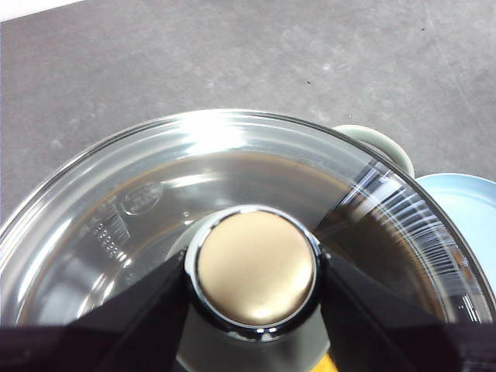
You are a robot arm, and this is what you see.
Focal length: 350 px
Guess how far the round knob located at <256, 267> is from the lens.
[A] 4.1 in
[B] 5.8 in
A
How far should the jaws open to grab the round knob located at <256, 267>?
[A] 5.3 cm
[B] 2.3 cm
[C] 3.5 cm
C
